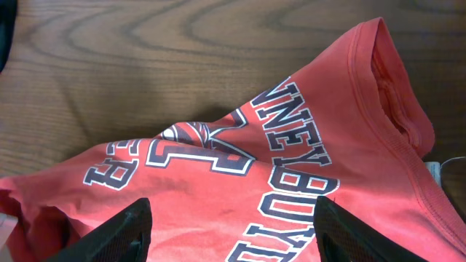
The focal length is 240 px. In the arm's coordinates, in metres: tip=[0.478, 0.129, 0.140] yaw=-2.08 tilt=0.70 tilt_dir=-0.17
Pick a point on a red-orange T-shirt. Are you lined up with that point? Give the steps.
Red-orange T-shirt: pixel (329, 137)
Going straight down, the gripper lands at: (263, 200)
Gap right in the picture ≈ 0.053 m
Gap up in the picture ≈ 0.050 m
Picture right, in the arm's axes = (cos(yaw), sin(yaw)) = (cos(-2.08), sin(-2.08)) = (-0.487, -0.873)
Picture up, in the arm's axes = (-sin(yaw), cos(yaw)) = (0.873, -0.487)
Move = gap right × picture right + gap up × picture up = 0.053 × (-0.487, -0.873) + 0.050 × (0.873, -0.487) = (0.018, -0.071) m
Goal = tip + move = (0.478, 0.129) + (0.018, -0.071) = (0.496, 0.058) m
Distance to move = √(0.018² + (-0.071)²) = 0.073 m
Lined up (within 0.02 m)? 0.073 ≥ 0.02, so no
